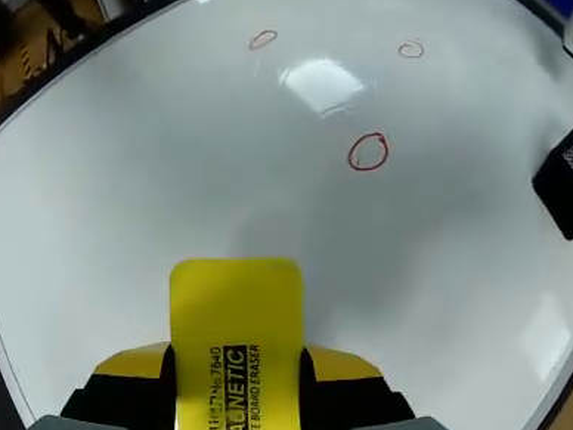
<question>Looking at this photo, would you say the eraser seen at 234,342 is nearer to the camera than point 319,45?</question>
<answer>Yes.</answer>
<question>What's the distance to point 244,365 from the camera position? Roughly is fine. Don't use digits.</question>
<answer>Ninety millimetres.</answer>
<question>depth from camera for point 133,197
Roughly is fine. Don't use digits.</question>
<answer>Two hundred fifteen millimetres.</answer>
